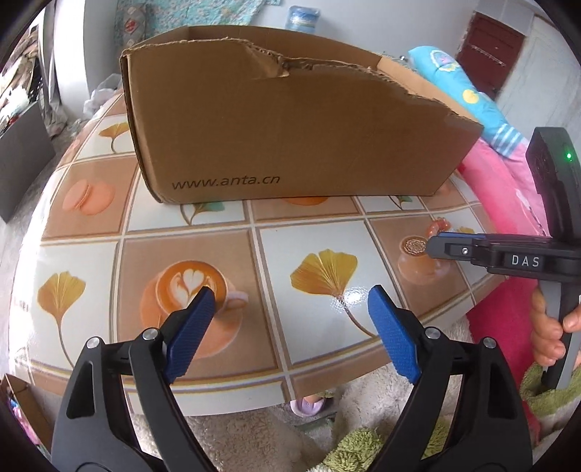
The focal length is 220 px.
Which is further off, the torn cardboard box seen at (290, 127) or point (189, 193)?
point (189, 193)
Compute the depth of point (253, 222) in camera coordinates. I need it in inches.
about 6.3 inches
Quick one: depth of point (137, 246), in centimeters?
about 12.5 centimeters
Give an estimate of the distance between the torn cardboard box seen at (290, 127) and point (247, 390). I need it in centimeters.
about 15.1 centimeters
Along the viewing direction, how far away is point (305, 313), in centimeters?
about 12.9 centimeters
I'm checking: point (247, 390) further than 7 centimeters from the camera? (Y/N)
Y
